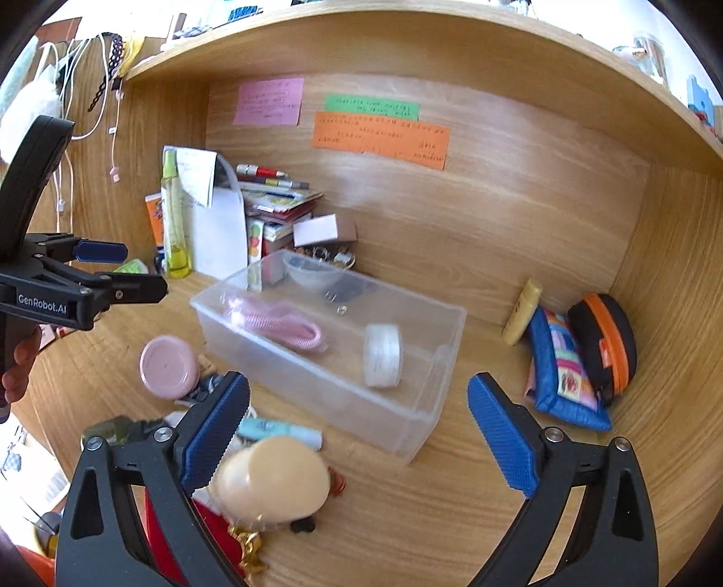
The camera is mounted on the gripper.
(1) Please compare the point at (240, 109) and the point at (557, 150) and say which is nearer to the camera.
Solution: Of the two, the point at (240, 109) and the point at (557, 150), the one nearest the camera is the point at (557, 150).
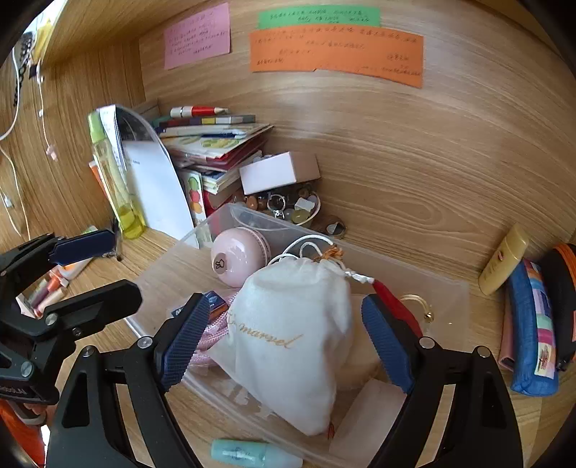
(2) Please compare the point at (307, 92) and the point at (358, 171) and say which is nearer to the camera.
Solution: Of the two, the point at (307, 92) and the point at (358, 171), the one nearest the camera is the point at (307, 92).
